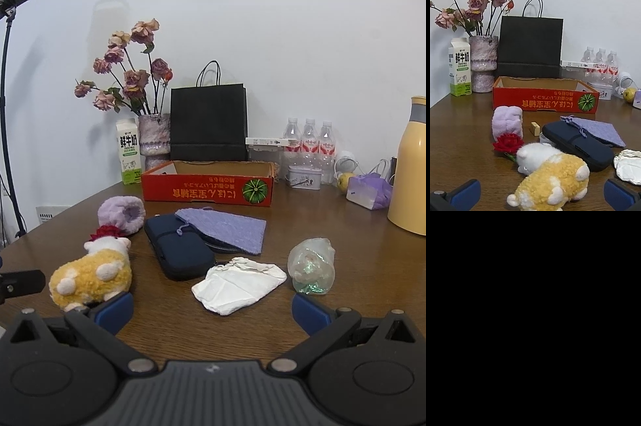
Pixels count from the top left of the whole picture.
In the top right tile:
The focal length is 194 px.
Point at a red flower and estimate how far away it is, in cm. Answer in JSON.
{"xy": [508, 143], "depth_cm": 32.8}
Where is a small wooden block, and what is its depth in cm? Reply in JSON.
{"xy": [535, 128], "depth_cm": 42.0}
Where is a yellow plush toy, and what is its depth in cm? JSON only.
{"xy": [554, 191], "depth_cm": 19.9}
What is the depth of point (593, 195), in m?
0.26
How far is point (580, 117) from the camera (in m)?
0.57
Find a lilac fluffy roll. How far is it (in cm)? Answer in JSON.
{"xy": [507, 126], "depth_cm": 35.4}
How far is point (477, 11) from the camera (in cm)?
55.8
